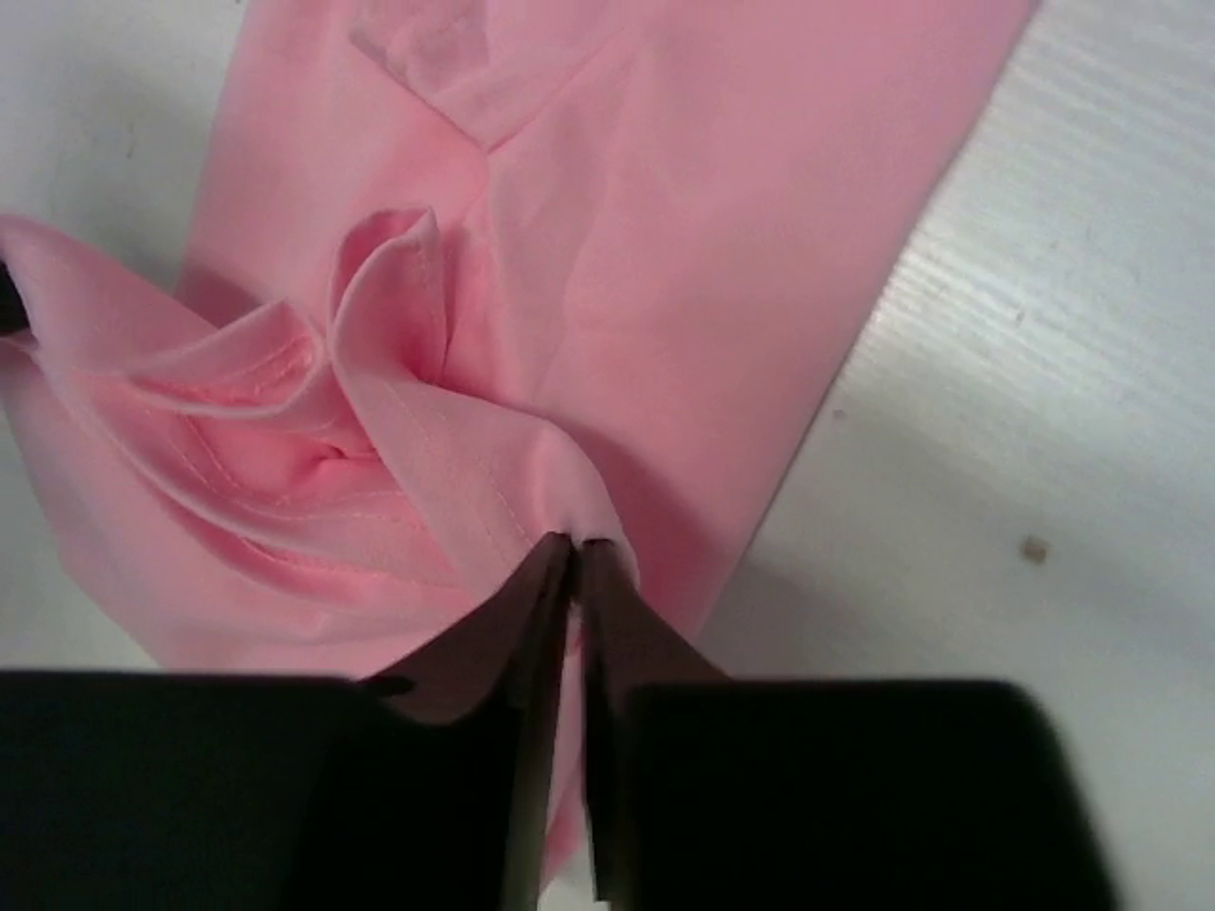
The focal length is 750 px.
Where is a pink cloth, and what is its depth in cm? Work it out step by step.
Location: (562, 251)
Edge pixels: (25, 337), (853, 337)
Size in the image = 853 - 25 = 828 px
Actual size ≈ 20.8 cm
Depth = focal length · actual size / size in the image = 750 · 20.8 / 828 = 18.8 cm
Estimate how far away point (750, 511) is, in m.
0.196
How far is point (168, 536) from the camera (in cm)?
20.3
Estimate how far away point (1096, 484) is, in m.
0.169
